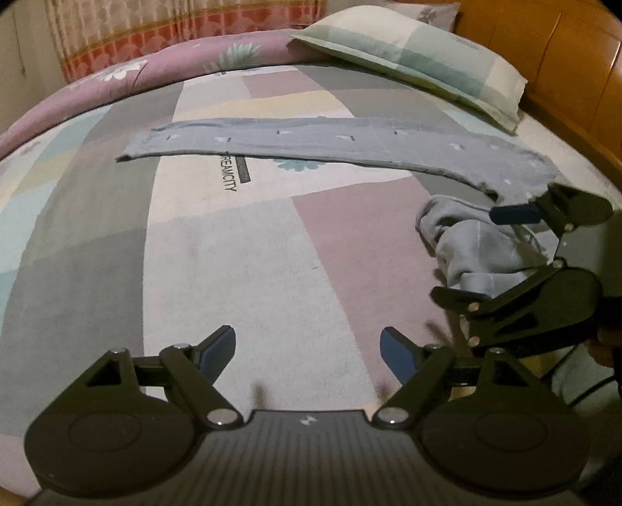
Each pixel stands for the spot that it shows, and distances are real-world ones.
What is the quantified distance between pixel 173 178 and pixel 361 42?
65.8 cm

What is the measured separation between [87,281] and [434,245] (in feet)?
1.18

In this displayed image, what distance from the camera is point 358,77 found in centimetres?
65.1

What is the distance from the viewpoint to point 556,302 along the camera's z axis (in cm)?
10.7

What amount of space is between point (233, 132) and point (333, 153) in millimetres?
173

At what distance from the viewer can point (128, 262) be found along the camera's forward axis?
25.6 cm

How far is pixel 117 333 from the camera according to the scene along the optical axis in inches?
8.20

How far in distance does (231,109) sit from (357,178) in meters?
0.33

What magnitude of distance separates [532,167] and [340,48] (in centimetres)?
60.2

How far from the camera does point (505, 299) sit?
0.439 ft

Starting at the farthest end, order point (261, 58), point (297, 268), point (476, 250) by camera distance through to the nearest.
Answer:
point (261, 58)
point (297, 268)
point (476, 250)

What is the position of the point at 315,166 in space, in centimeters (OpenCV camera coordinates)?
(0.8, -12.6, 36.6)

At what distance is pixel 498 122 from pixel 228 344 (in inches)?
27.93

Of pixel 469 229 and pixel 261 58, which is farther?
pixel 261 58

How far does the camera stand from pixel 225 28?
5.247ft

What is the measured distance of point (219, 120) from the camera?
0.45m

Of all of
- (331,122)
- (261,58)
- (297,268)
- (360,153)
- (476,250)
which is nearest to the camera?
(476,250)

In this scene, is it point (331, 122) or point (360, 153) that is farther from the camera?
point (331, 122)

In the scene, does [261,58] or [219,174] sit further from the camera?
[261,58]

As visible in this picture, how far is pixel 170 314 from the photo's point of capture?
0.22m

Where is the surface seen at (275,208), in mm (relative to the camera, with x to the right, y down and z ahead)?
(-37, -59, 310)

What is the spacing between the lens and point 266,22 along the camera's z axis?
165.9 cm

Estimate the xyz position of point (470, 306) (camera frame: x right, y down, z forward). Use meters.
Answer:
(0.097, 0.027, 0.154)
